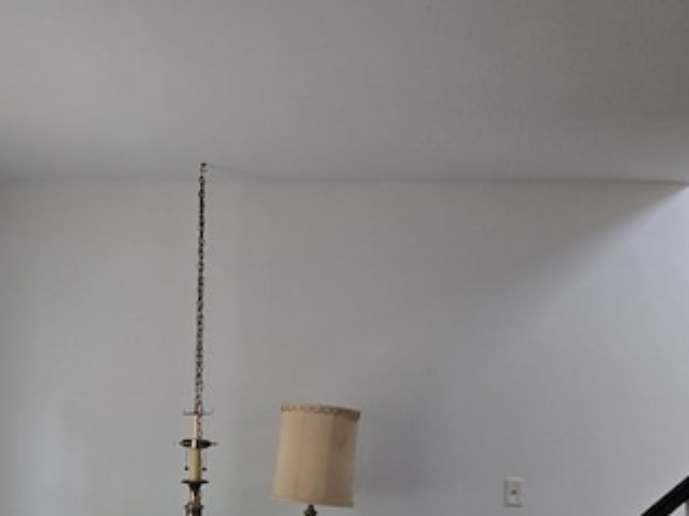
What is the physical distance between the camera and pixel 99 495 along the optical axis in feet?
11.6

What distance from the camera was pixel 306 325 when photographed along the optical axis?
376 cm

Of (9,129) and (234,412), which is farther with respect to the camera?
(234,412)

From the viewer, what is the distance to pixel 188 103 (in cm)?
288

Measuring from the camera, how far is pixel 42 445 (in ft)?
11.6

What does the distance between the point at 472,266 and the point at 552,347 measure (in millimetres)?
529

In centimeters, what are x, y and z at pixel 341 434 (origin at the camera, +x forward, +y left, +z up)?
(323, 2, -73)

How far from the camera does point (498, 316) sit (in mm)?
3845

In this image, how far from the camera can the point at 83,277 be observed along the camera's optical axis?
371cm

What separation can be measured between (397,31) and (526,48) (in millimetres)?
422

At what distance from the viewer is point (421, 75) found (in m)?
2.71

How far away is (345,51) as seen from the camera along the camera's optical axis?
8.24ft

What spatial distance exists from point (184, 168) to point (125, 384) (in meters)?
1.05

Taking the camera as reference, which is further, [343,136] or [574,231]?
[574,231]

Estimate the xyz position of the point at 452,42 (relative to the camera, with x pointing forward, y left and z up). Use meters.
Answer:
(2.49, -0.31, 0.63)

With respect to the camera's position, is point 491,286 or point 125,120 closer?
point 125,120

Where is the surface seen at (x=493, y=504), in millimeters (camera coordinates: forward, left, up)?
(3673, -679, -1138)

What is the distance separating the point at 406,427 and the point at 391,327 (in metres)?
0.47

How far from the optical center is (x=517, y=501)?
3681 millimetres

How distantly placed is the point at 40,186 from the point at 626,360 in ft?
9.54

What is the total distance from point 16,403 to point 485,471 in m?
2.22
